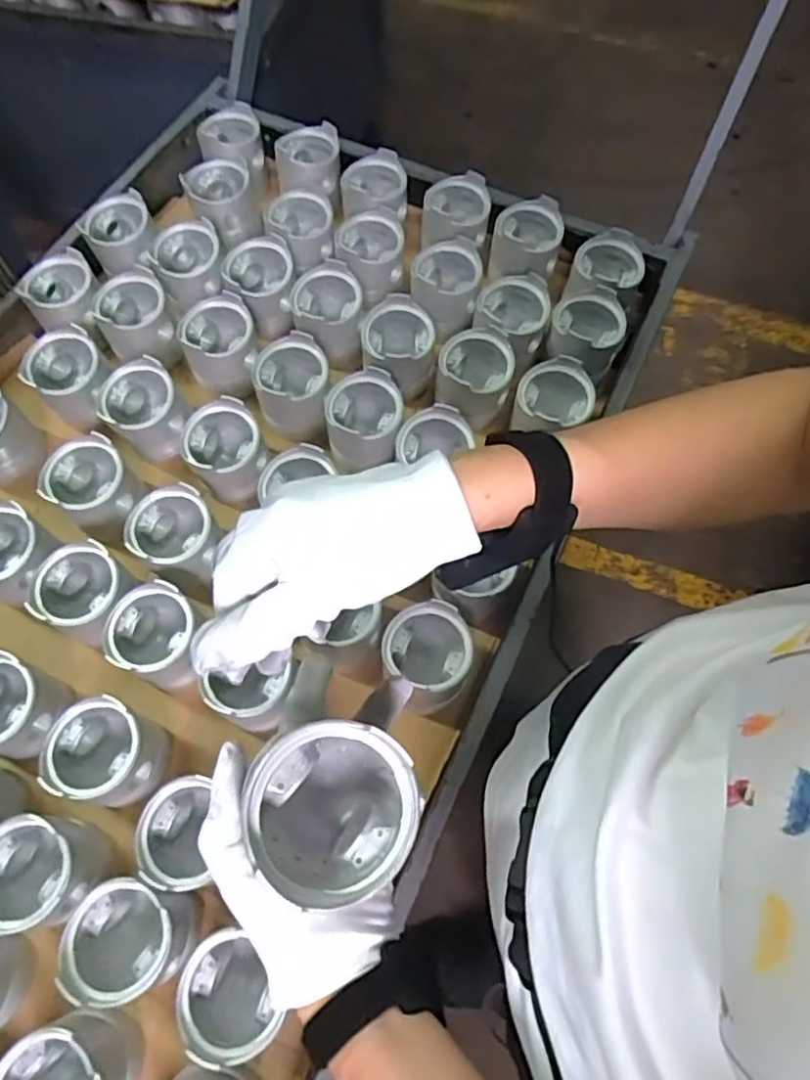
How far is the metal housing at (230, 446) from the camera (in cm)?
73.3
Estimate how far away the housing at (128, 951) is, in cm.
54.8
